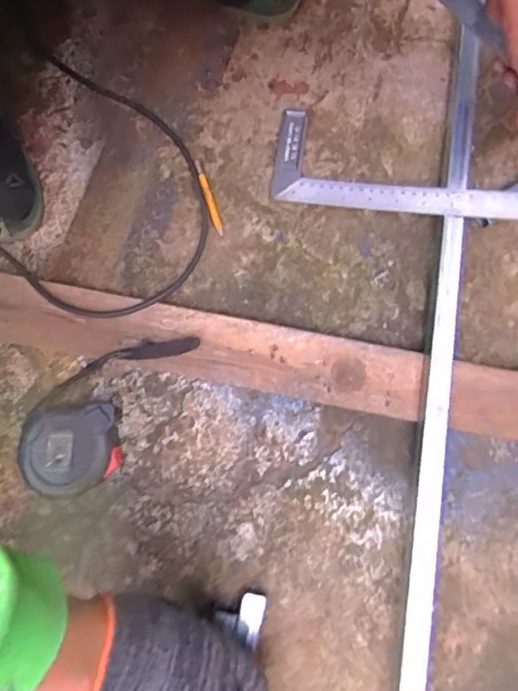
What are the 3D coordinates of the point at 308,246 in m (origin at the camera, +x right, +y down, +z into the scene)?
(0.049, -0.102, 0.520)

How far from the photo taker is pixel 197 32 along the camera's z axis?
524 millimetres

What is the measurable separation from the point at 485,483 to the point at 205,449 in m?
0.254

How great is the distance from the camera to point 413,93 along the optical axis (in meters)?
0.525

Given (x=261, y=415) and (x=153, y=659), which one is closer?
(x=153, y=659)

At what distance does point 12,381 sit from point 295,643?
33.9 cm

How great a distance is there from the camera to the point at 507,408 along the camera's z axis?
19.69 inches

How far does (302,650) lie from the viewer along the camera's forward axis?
504mm

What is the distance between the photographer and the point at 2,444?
50.8 centimetres

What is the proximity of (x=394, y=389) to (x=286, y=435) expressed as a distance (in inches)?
4.22

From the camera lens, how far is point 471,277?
1.717ft

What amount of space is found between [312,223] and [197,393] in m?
0.201

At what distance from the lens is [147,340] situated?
0.498m

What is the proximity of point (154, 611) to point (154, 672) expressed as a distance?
0.033 meters

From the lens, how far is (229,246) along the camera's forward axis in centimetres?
51.7

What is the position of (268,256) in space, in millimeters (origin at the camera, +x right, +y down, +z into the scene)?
(9, -93, 517)

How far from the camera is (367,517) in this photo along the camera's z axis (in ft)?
1.669

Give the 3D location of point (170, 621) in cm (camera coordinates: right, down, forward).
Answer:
(-6.4, 18.6, 41.4)

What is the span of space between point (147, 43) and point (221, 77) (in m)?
0.091

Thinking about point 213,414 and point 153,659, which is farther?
point 213,414
